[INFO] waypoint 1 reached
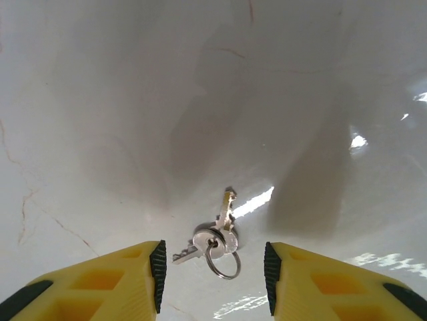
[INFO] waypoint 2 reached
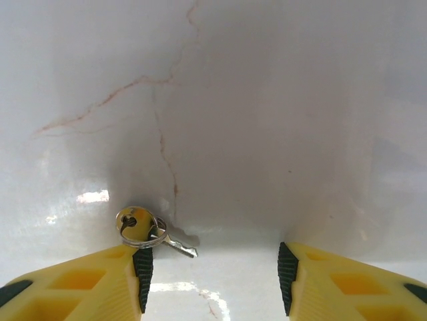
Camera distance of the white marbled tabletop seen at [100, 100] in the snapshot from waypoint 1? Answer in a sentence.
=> The white marbled tabletop seen at [100, 100] in the snapshot from waypoint 1 lies at roughly 92 millimetres from the camera.
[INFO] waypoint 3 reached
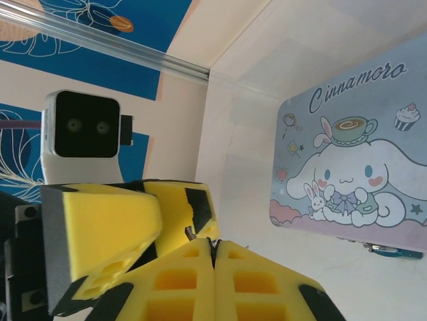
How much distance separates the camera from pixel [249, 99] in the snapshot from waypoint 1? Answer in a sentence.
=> From where the picture was taken, pixel [249, 99] in the snapshot from waypoint 1 is about 80 millimetres away.
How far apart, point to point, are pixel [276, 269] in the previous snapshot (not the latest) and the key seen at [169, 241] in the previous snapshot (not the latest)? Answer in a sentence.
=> Taking depth into account, pixel [276, 269] in the previous snapshot (not the latest) and the key seen at [169, 241] in the previous snapshot (not the latest) are 42 millimetres apart.
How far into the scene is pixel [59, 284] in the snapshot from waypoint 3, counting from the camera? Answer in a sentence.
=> Seen from the camera, pixel [59, 284] in the snapshot from waypoint 3 lies at a depth of 103 millimetres.
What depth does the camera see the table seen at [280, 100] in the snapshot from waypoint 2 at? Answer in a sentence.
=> The table seen at [280, 100] in the snapshot from waypoint 2 has a depth from the camera of 75 millimetres.
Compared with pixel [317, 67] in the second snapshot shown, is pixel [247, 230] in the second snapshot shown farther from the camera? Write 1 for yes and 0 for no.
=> 1
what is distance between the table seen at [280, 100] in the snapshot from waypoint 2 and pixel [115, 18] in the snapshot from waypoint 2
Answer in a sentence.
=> The table seen at [280, 100] in the snapshot from waypoint 2 and pixel [115, 18] in the snapshot from waypoint 2 sit about 49 millimetres from each other.
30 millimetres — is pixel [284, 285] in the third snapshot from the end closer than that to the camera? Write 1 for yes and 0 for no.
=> 0
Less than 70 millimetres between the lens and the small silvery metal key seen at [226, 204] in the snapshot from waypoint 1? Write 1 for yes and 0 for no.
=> 0
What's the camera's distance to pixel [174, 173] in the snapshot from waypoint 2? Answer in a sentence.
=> The camera is separated from pixel [174, 173] in the snapshot from waypoint 2 by 84 millimetres.
